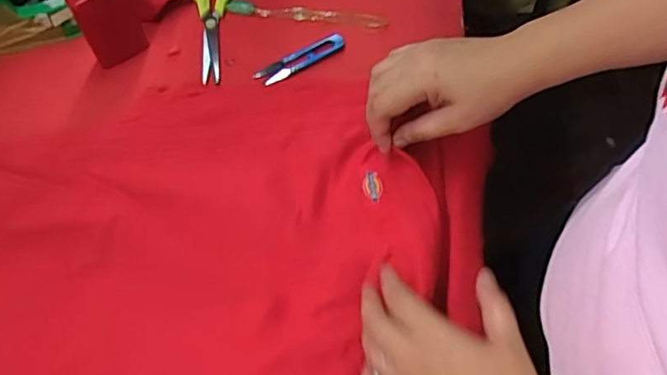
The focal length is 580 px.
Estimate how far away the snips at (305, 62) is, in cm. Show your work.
Opposite edges: (261, 79), (344, 38)
Actual size ~ 10.0 cm
Size in the image = sqrt((344 - 261)**2 + (79 - 38)**2) = 93 px
Distance = focal length * actual size / size in the image = 580 * 10.0 / 93 = 62.4 cm
